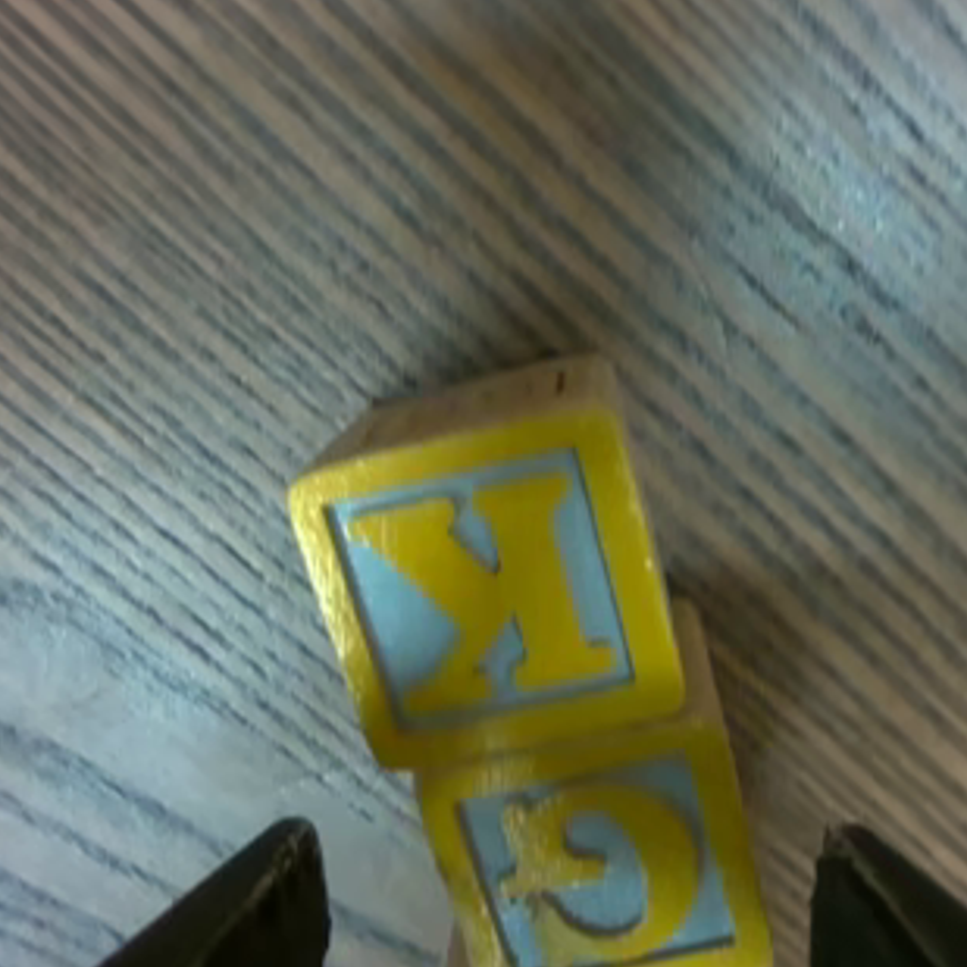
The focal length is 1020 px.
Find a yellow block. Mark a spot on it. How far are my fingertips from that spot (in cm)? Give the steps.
Where the fingertips would meet: at (562, 879), depth ~ 9.5 cm
Yellow block: at (464, 508), depth ~ 8.6 cm
Forward = object depth - fingertip depth = 8.6 - 9.5 = -0.9 cm
Right of the fingertips ~ -0.8 cm
Down from the fingertips ~ -3.5 cm
Straight-line distance = sqrt(forward**2 + right**2 + down**2) = sqrt((-0.9)**2 + (-0.8)**2 + (-3.5)**2) = 3.7 cm
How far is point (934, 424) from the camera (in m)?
0.114
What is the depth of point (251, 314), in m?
0.112
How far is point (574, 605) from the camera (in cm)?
8.8
